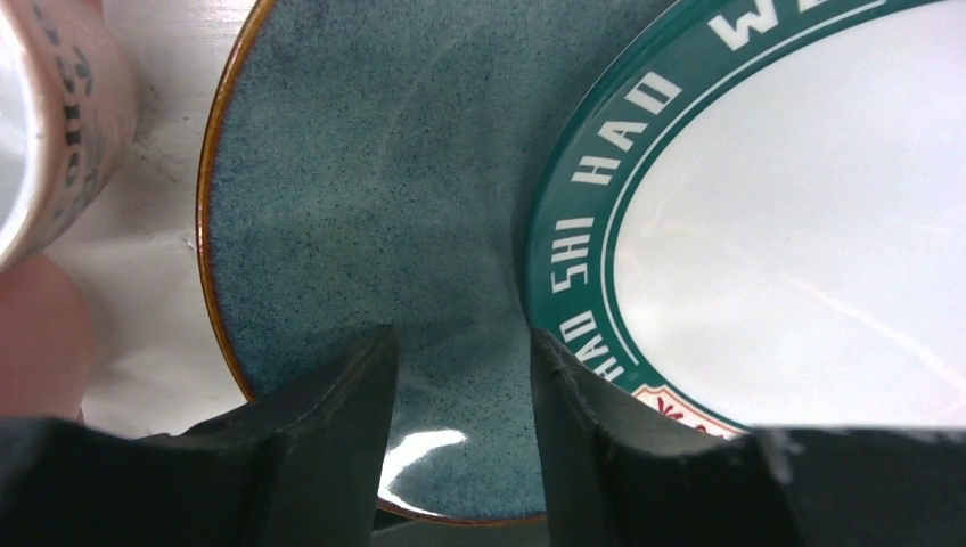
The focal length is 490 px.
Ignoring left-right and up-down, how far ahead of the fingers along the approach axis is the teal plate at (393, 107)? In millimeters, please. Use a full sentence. The forward offset of the teal plate at (393, 107) from the gripper's fingertips along the gripper's axis is 32 mm.
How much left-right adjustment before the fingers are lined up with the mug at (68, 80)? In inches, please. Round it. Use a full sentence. The left/right gap between the gripper fingers and the mug at (68, 80) measures 2 in to the left.
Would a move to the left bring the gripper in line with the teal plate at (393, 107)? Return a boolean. true
